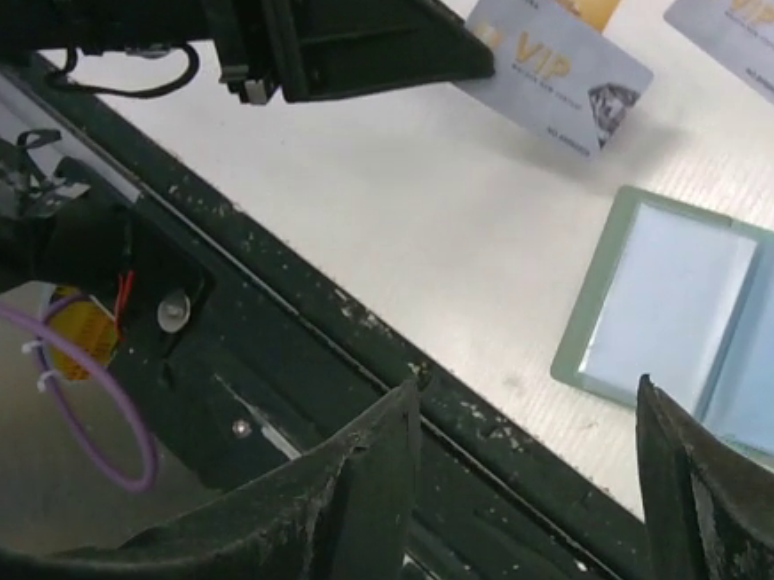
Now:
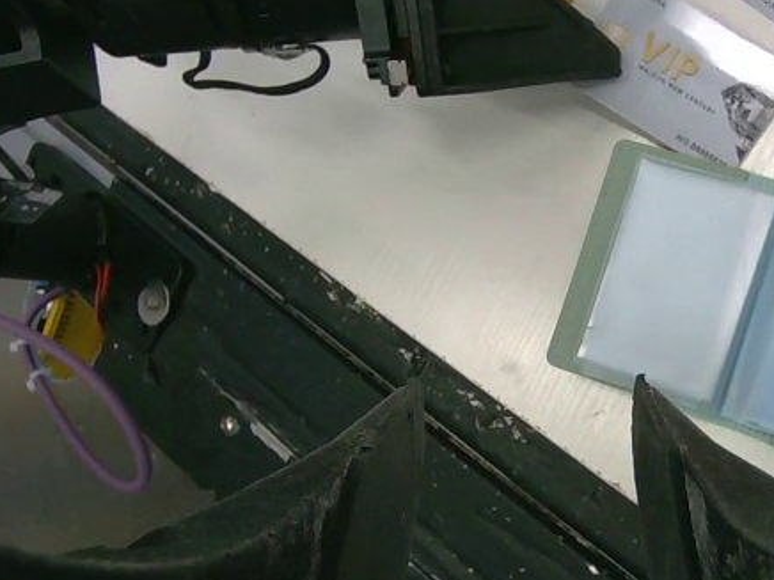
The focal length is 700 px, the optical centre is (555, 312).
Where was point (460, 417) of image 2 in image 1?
[462, 427]
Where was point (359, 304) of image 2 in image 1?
[372, 320]
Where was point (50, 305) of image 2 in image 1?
[67, 310]
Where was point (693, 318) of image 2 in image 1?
[680, 342]
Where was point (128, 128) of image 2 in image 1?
[156, 148]
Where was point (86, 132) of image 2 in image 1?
[112, 149]
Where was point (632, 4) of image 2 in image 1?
[636, 69]
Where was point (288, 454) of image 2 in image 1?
[296, 456]
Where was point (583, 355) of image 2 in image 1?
[583, 370]
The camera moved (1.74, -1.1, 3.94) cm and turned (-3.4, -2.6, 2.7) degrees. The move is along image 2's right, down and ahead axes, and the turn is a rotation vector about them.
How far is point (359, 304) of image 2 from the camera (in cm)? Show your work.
In image 1: (372, 320)
Lens distortion: small
Without the rotation = (372, 320) rotated by (3.4, 2.6, -2.7) degrees = (405, 286)
Parallax in x = 405 - 359 = 46 px
Pixels from centre = 405 - 555 = -150 px
Depth = (focal length * move right - pixels from centre * move ahead) / parallax = (700 * 1.74 - (-150) * 3.94) / 46 = (1218 - (-591)) / 46 = 1809 / 46 = 39.3 cm
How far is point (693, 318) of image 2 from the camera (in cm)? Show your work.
In image 1: (680, 342)
Lens distortion: small
Without the rotation = (680, 342) rotated by (3.4, 2.6, -2.7) degrees = (713, 294)
Parallax in y = 294 - 318 = -24 px
Pixels from centre = 294 - 312 = -18 px
Depth = (focal length * move down - pixels from centre * move ahead) / parallax = (700 * (-1.1) - (-18) * 3.94) / (-24) = (-770 - (-70.92)) / (-24) = -699.08 / (-24) = 29.1 cm
